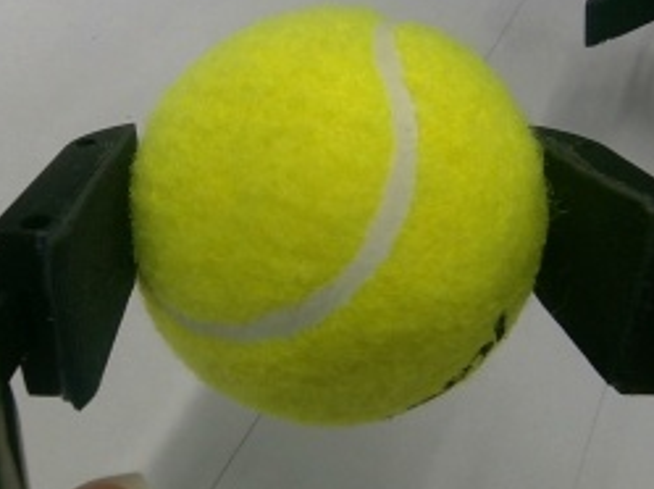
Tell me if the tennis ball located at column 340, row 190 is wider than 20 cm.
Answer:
No
